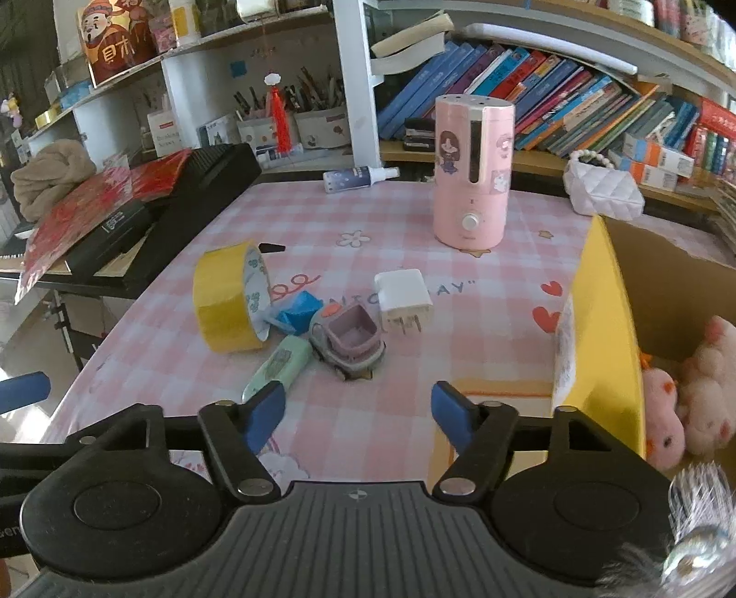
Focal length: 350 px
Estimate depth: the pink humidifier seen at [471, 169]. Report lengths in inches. 12.0 in
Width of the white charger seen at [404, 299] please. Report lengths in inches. 1.7 in
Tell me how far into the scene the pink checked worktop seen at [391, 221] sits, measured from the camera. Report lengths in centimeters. 43.6 cm
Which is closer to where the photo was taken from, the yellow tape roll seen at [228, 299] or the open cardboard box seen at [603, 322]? the open cardboard box
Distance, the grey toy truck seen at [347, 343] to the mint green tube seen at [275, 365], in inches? 2.3 in
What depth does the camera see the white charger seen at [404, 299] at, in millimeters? 285 mm
